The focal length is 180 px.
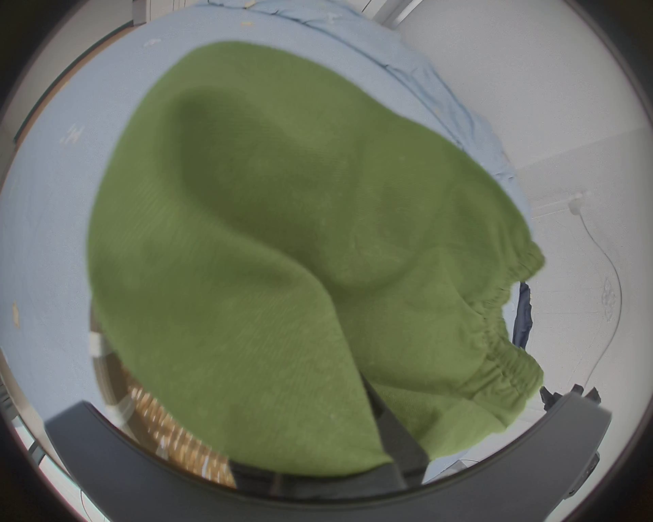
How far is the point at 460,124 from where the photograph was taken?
1.084ft
